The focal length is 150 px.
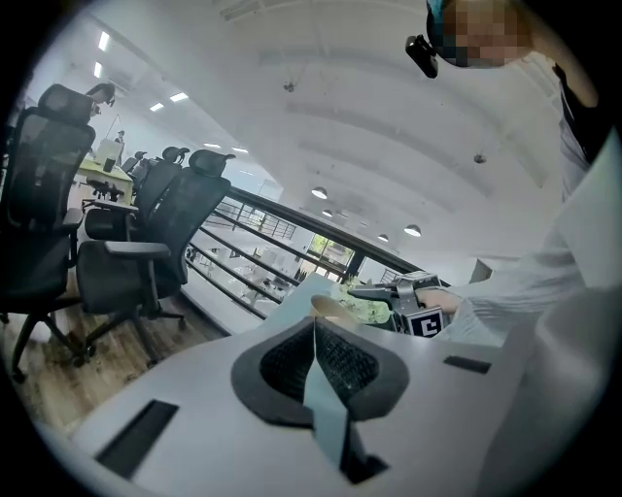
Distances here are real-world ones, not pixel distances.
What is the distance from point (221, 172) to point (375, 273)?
7437 mm

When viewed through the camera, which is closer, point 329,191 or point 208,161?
point 208,161

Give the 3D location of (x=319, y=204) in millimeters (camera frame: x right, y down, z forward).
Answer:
(364, -2005, 6723)

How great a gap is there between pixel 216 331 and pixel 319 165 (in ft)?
16.933

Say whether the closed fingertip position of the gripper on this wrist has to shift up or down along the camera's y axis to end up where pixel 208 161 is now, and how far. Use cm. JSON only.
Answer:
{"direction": "up", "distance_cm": 52.4}

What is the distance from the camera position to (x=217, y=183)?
2.042ft

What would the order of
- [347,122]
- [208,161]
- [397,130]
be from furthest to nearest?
[347,122] → [397,130] → [208,161]

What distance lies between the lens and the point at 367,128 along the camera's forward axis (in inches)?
102.30

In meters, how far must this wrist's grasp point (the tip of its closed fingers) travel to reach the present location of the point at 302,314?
0.226

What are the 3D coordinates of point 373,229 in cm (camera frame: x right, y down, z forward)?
(285.5, -79.5, 640.6)

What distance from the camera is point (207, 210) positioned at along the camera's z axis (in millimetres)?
588

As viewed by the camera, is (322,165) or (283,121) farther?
(322,165)

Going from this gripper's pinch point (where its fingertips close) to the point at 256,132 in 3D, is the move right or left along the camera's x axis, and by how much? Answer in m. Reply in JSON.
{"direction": "left", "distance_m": 1.378}

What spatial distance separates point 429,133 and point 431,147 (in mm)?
338

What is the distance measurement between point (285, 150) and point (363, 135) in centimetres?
258.8

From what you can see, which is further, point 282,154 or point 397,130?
point 282,154

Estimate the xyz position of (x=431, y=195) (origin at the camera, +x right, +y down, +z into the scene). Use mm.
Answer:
(3407, -1454, 3333)

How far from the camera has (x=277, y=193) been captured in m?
5.671

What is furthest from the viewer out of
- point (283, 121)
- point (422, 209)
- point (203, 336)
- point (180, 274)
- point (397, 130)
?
point (422, 209)

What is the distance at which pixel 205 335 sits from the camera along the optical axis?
2.568 feet

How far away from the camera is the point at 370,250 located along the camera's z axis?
804mm

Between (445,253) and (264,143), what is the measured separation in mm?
6106

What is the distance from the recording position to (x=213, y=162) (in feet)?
2.082

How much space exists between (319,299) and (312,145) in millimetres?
4705

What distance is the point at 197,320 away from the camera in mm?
840

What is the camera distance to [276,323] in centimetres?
24.2

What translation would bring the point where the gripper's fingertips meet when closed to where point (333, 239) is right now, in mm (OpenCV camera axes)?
(123, -98, 741)
